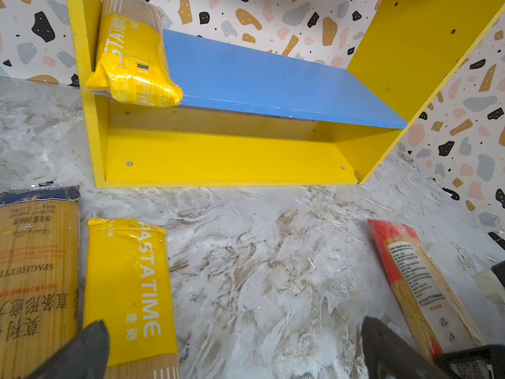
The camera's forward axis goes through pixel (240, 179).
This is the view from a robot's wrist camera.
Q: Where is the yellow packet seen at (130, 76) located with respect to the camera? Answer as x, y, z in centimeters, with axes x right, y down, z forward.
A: -9.5, -9.8, 22.5
